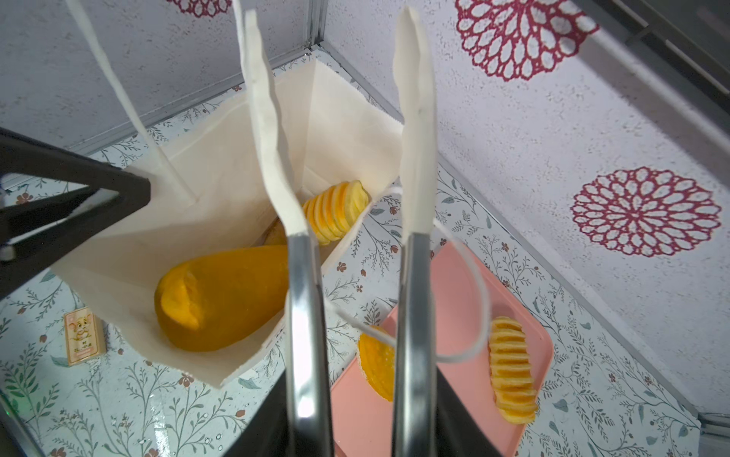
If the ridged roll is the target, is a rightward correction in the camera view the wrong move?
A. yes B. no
B. no

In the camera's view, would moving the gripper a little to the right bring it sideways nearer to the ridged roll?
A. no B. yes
B. yes

